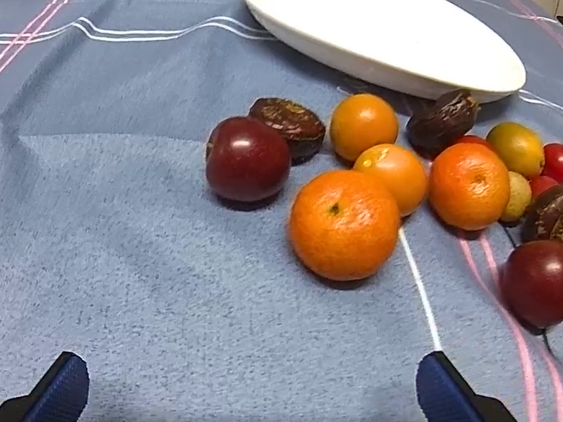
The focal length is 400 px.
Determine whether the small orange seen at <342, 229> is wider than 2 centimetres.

yes

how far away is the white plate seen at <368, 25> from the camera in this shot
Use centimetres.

32.2

